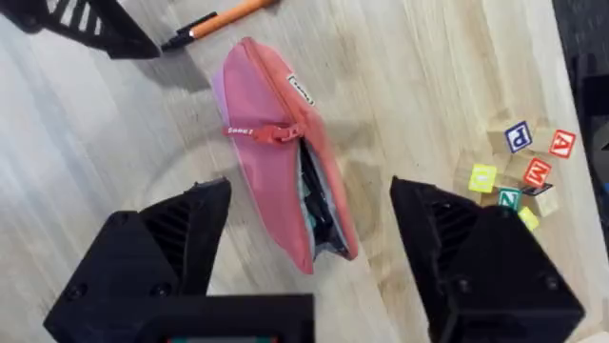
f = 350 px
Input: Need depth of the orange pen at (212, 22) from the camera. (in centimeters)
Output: Approx. 34.3 cm
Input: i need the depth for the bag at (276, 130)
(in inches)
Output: Approx. 11.3 in
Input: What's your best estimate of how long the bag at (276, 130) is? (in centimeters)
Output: Approx. 22.0 cm
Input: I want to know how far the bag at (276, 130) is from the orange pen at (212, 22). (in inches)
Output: Approx. 5.6 in
